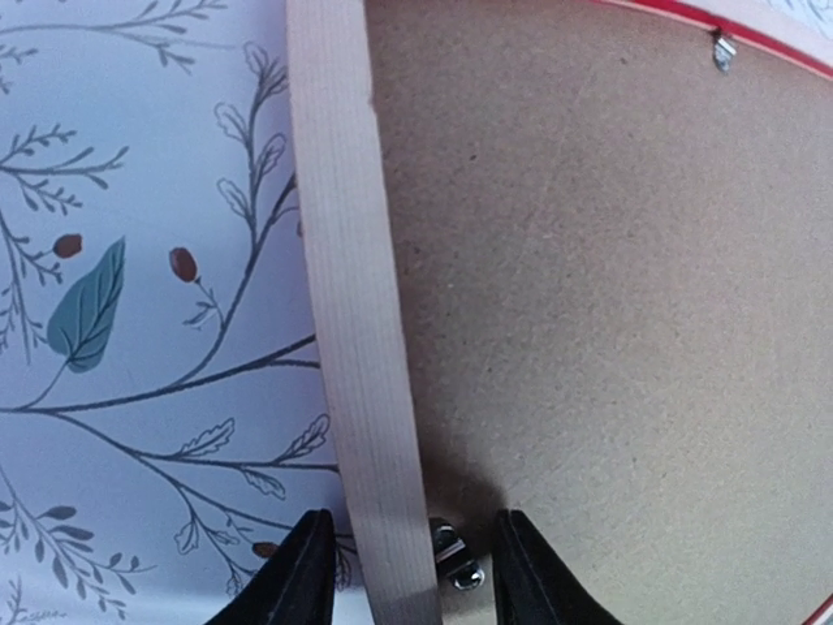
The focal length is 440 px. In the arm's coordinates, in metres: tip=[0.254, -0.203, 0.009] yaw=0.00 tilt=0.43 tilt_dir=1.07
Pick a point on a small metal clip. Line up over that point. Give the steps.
Small metal clip: pixel (456, 563)
Spot straight below the gripper: (414, 530)
Gap right in the image ≈ 0.011 m
Gap up in the image ≈ -0.012 m
Image right, in the arm's axes = (cos(yaw), sin(yaw)) = (cos(0.00), sin(0.00)) = (1.000, 0.000)
Image up, in the arm's axes = (-sin(yaw), cos(yaw)) = (0.000, 1.000)
Move = gap right × image right + gap up × image up = 0.011 × (1.000, 0.000) + (-0.012) × (0.000, 1.000) = (0.011, -0.012) m
New position = tip + move = (0.254, -0.203) + (0.011, -0.012) = (0.265, -0.215) m
Distance to move = √(0.011² + (-0.012)²) = 0.016 m
Lined up before the move (within 0.02 m)? 0.016 < 0.02, so yes
